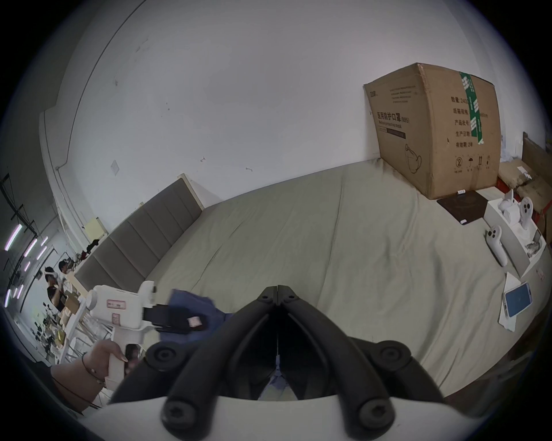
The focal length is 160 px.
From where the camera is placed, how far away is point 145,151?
1.18 metres

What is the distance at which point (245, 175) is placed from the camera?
3.897 feet

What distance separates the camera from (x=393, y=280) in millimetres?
303

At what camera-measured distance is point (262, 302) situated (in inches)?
3.46

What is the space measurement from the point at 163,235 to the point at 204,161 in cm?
65.6

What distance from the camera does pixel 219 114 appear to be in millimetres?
942

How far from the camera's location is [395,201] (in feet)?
1.69

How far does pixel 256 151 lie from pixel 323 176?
0.49 meters

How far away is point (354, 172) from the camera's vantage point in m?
0.83

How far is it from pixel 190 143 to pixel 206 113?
0.941 feet

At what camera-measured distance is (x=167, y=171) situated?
127.3 cm

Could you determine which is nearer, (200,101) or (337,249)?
(337,249)

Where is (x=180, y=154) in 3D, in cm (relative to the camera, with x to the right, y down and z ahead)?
(-81.4, -56.6, 116.1)

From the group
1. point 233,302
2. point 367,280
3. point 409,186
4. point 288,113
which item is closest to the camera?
point 367,280

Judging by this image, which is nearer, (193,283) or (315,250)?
(315,250)

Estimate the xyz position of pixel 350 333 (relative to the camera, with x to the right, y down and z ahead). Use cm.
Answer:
(15.1, 22.7, 25.6)

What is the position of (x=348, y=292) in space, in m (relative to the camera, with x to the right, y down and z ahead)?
(0.169, 0.169, 0.334)

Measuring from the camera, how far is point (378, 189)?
0.62 meters

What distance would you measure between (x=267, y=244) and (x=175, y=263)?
1.847 feet

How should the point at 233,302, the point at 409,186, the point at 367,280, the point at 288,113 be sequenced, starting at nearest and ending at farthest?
the point at 367,280 → the point at 233,302 → the point at 409,186 → the point at 288,113

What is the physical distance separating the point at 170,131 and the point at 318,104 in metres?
1.17

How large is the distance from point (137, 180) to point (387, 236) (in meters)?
2.21

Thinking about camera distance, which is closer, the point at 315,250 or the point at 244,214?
the point at 315,250
